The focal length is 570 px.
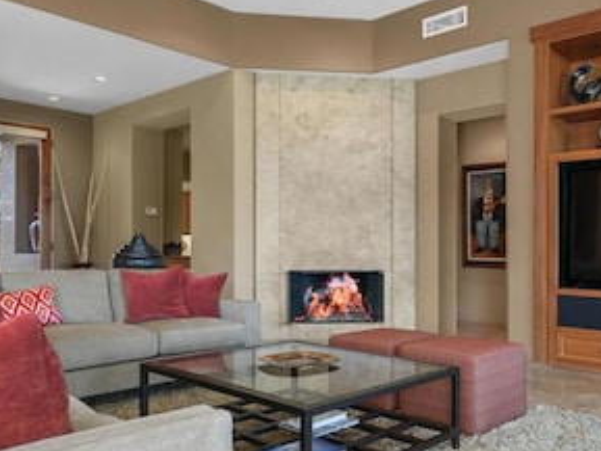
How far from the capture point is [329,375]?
2507 millimetres

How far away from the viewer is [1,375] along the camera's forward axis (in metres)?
1.28

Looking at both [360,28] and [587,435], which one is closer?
[587,435]

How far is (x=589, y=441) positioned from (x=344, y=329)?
11.2 feet

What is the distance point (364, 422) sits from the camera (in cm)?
266

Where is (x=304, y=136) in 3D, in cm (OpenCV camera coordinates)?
(9, -89, 593)

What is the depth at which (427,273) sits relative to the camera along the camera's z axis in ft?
19.3

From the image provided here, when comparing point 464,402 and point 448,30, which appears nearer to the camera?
point 464,402

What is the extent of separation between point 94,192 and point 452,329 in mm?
4974

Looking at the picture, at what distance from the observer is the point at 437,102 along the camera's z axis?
18.9 ft

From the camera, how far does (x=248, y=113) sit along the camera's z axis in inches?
234

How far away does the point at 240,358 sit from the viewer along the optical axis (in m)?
2.93

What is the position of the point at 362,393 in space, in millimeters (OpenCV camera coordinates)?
(245, 635, 2122)

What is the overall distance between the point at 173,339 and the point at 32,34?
9.75 ft

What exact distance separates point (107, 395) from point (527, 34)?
4.06 m

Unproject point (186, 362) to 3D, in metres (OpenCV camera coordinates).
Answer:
(-0.51, 0.65, 2.82)

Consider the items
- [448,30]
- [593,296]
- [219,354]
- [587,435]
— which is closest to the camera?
[587,435]

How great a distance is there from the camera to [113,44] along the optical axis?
17.8ft

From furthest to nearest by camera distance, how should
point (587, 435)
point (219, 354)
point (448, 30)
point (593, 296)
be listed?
1. point (448, 30)
2. point (593, 296)
3. point (219, 354)
4. point (587, 435)

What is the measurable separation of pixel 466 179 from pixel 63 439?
5.99m

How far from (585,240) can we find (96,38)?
4358 mm

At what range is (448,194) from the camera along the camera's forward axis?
6.11 metres
